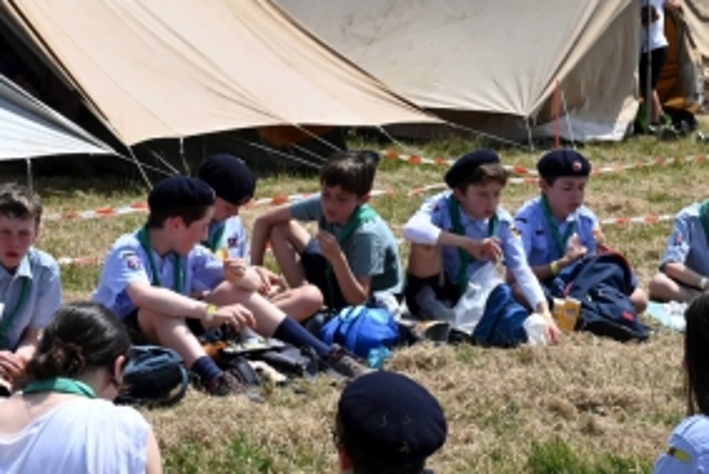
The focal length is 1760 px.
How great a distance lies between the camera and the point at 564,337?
7280 millimetres

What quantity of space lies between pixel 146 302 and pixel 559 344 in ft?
5.63

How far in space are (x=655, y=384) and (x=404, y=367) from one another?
3.14 ft

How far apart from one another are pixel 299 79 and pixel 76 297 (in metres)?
5.48

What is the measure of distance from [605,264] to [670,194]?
15.7 feet

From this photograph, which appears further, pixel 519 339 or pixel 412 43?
pixel 412 43

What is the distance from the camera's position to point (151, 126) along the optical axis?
11902mm

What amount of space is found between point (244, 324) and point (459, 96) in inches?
357

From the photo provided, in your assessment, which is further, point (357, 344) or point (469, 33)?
point (469, 33)

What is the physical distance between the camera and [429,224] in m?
7.40

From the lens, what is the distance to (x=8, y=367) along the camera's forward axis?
18.4 feet

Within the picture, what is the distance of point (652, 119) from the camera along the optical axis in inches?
644

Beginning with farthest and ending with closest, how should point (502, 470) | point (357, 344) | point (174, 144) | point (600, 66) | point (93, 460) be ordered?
point (600, 66)
point (174, 144)
point (357, 344)
point (502, 470)
point (93, 460)

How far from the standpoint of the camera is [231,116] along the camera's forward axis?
12.3m

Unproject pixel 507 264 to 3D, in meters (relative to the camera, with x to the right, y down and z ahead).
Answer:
(0.64, 0.12, 7.33)

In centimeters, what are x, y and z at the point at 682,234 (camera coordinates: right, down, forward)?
(147, -1, 789)

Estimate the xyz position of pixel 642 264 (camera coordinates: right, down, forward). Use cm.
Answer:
(154, 15, 939)

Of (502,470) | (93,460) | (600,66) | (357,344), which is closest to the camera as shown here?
(93,460)

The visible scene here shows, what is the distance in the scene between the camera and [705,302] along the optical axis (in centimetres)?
356

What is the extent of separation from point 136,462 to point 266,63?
9879mm

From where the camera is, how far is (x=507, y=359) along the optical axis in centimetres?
683

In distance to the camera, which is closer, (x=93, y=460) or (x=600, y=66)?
(x=93, y=460)

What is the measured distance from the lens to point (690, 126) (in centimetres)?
1647
